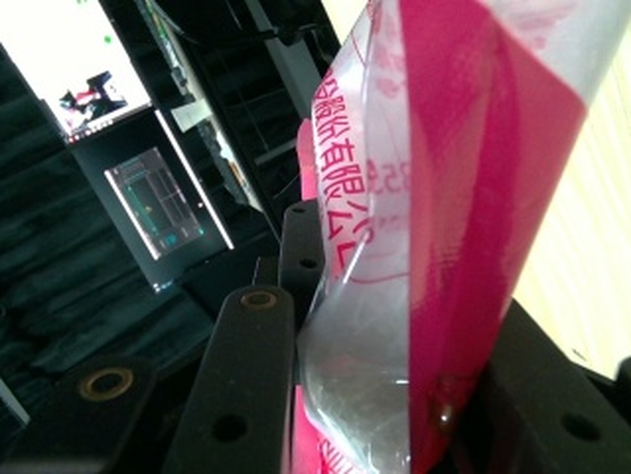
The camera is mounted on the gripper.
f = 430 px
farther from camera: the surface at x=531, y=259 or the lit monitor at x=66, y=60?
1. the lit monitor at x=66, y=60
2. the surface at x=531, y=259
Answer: 1
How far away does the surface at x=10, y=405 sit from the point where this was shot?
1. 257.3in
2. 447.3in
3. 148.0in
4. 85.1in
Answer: 4
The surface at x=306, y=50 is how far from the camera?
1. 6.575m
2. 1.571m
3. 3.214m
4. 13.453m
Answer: 2
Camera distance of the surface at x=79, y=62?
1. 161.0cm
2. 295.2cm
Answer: 1
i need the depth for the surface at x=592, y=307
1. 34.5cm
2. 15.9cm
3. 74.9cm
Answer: 1
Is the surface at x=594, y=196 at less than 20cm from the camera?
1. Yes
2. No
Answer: 2
